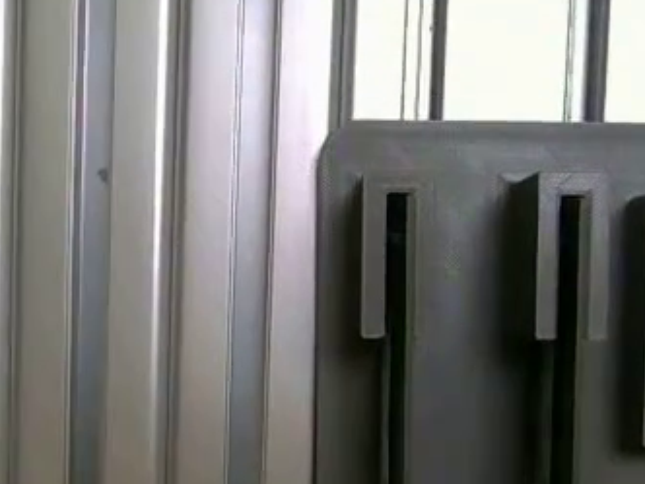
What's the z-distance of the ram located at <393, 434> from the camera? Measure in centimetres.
17.4 centimeters

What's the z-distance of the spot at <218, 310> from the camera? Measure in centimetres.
19.0 centimeters

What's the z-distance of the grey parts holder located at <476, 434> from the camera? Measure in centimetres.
17.9 centimeters

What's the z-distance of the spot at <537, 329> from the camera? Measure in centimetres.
15.9 centimeters

